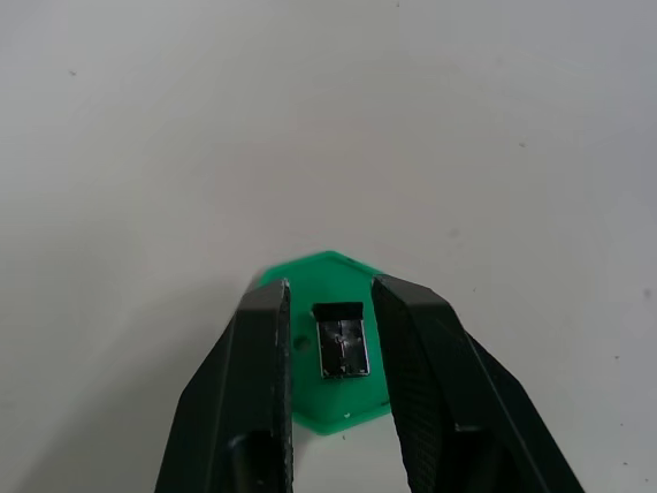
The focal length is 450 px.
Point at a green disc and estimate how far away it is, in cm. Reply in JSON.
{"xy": [326, 403], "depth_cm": 10.8}
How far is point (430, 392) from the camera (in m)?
0.064
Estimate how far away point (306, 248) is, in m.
0.135
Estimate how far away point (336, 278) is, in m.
0.125
